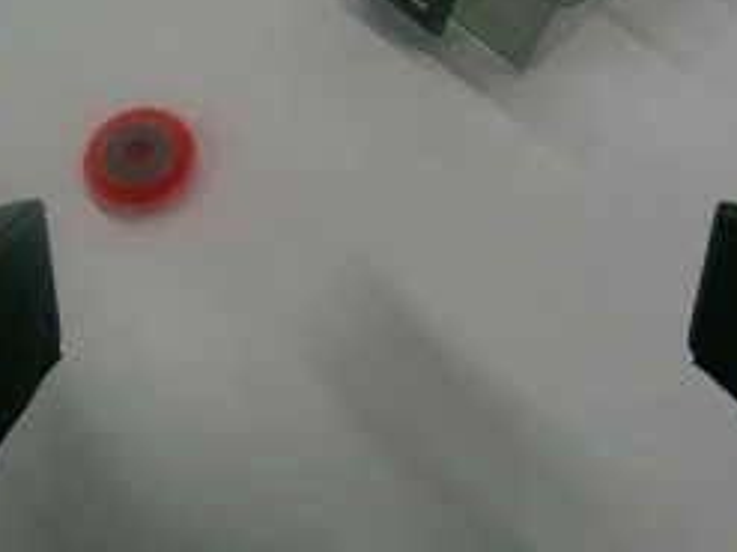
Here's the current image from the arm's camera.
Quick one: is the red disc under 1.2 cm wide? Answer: No.
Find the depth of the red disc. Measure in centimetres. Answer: 16.8 cm.
